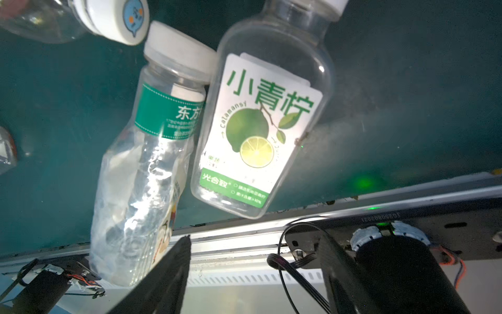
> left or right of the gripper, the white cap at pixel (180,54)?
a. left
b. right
a
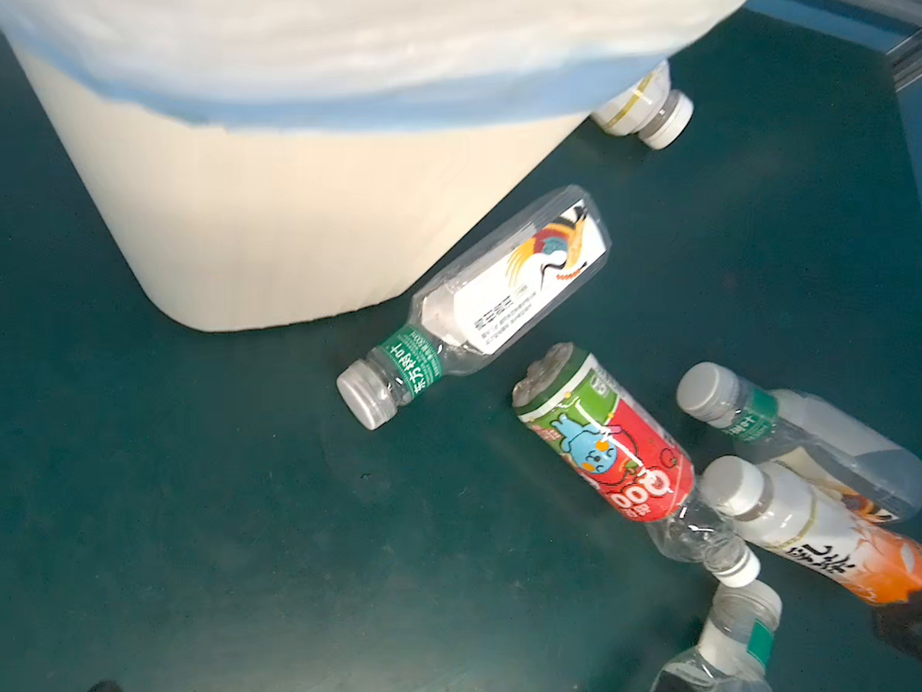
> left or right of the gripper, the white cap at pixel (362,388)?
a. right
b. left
b
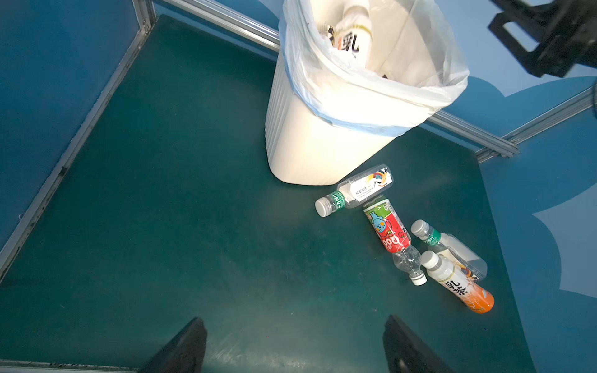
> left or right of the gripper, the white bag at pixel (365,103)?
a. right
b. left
a
